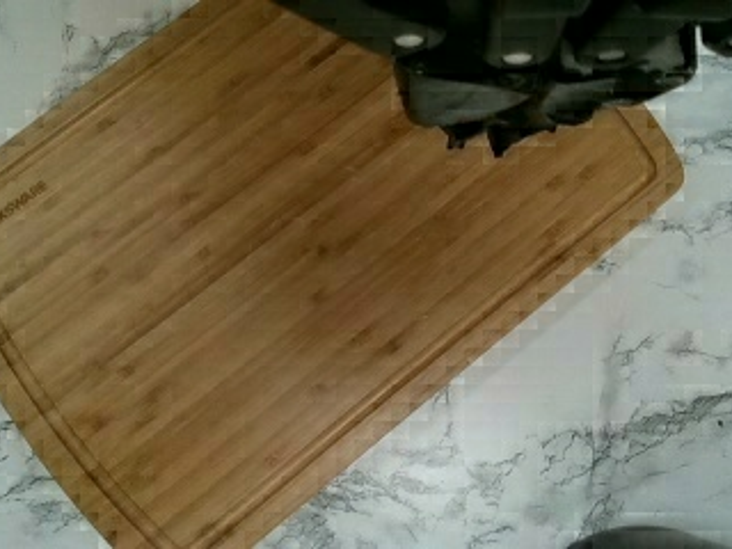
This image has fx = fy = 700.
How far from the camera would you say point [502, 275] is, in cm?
Approx. 43 centimetres

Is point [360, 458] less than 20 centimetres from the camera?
Nope

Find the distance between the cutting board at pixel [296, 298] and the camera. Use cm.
Approx. 43 centimetres

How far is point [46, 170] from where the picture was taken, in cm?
Approx. 45 centimetres

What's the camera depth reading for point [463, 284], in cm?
Approx. 42 centimetres

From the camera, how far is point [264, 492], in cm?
Approx. 41 centimetres

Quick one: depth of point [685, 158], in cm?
Approx. 46 centimetres

